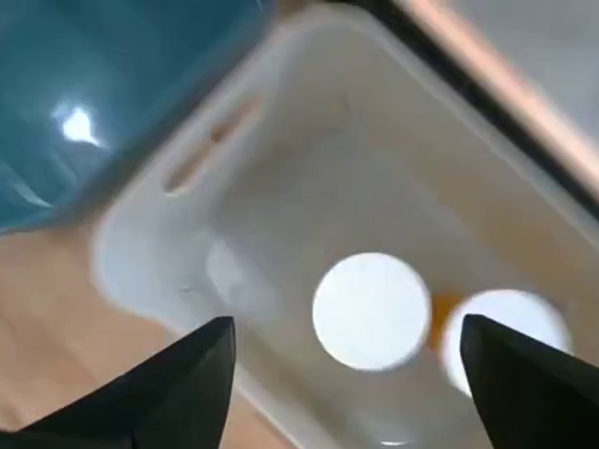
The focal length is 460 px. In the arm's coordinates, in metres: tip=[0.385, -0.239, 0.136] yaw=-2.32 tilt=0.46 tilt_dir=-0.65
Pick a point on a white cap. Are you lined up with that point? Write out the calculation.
White cap: at (373, 296)
Where the gripper would land: (346, 319)
Offset right in the picture ≈ 0.010 m
Offset up in the picture ≈ 0.010 m
Picture right, in the arm's axes = (cos(yaw), sin(yaw)) = (cos(-2.32), sin(-2.32)) = (-0.681, -0.732)
Picture up, in the arm's axes = (-sin(yaw), cos(yaw)) = (0.732, -0.681)
Move = offset right × picture right + offset up × picture up = 0.010 × (-0.681, -0.732) + 0.010 × (0.732, -0.681) = (0.001, -0.014) m
Goal = tip + move = (0.385, -0.239) + (0.001, -0.014) = (0.386, -0.253) m
Distance to move = √(0.001² + (-0.014)²) = 0.014 m
Lined up (within 0.02 m)? 0.014 < 0.02, so yes
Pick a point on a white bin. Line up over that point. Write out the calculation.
White bin: at (334, 162)
Where the gripper would land: (346, 319)
Offset right in the picture ≈ -0.004 m
Offset up in the picture ≈ 0.081 m
Picture right, in the arm's axes = (cos(yaw), sin(yaw)) = (cos(-2.32), sin(-2.32)) = (-0.681, -0.732)
Picture up, in the arm's axes = (-sin(yaw), cos(yaw)) = (0.732, -0.681)
Move = offset right × picture right + offset up × picture up = -0.004 × (-0.681, -0.732) + 0.081 × (0.732, -0.681) = (0.062, -0.052) m
Goal = tip + move = (0.385, -0.239) + (0.062, -0.052) = (0.447, -0.291) m
Distance to move = √(0.062² + (-0.052)²) = 0.081 m
Lined up before the move (within 0.02 m)? 0.081 ≥ 0.02, so no
